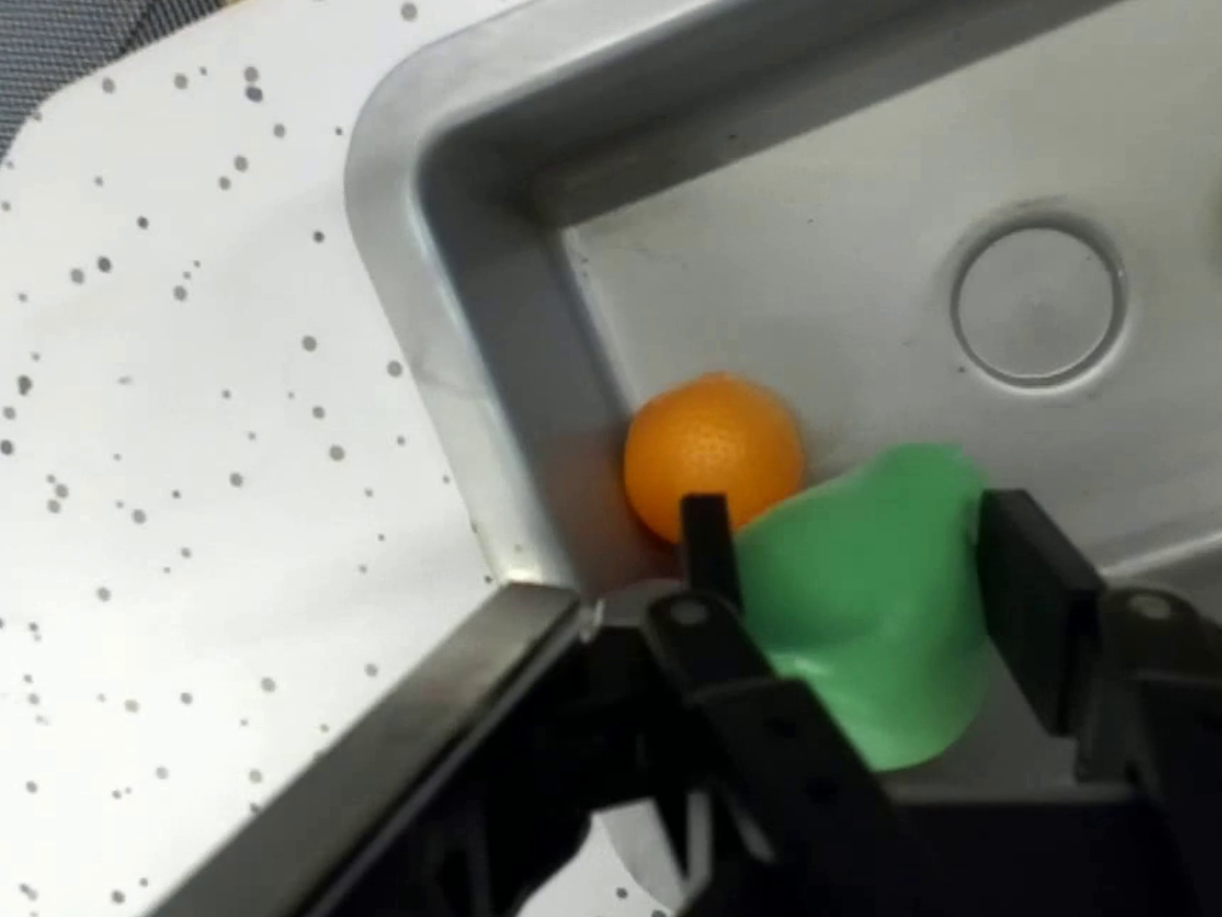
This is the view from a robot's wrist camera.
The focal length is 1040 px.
For the round drain, the width is 1.5 in.
Checking the plastic pear against the round drain, the farther from the camera turns out to be the round drain.
The sink lies at roughly 9.4 in from the camera.
The distance between the lens and the white speckled counter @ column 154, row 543 is 8.6 in.
